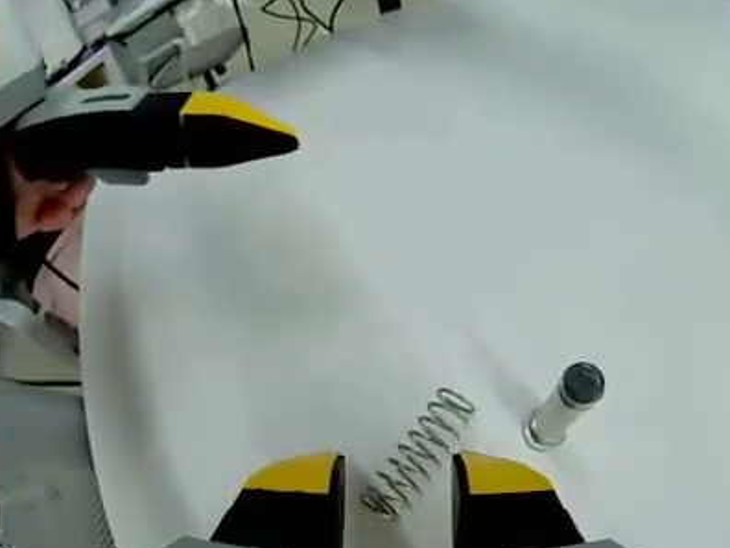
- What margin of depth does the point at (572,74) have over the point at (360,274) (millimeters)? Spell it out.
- Sixty-five millimetres
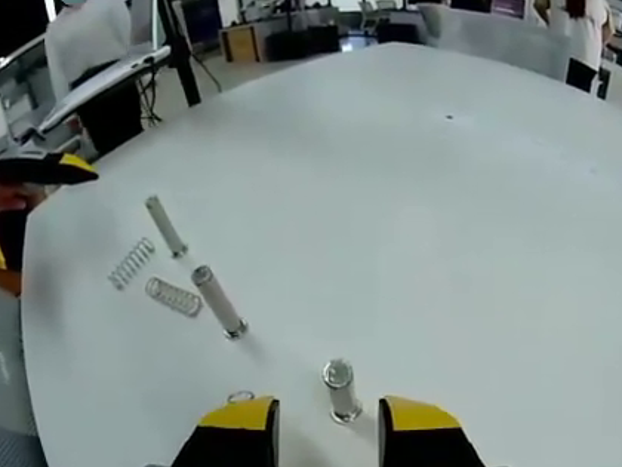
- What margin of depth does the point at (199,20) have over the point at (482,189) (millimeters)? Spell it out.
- Three thousand seven hundred ninety-one millimetres
